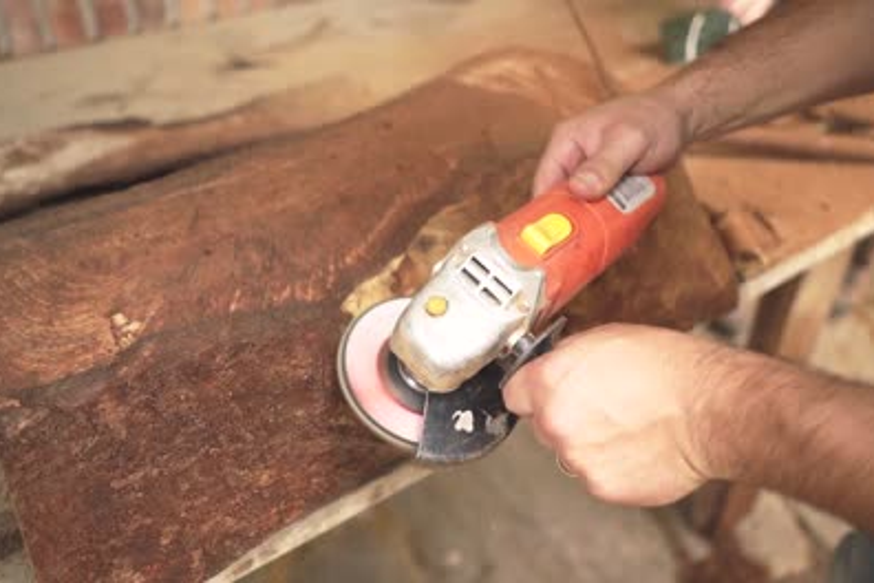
What is the distance between the pink sanding disc seen at (374, 376) and the power sander seen at (484, 321), measured point to point?
A. 23 cm
B. 11 cm
B
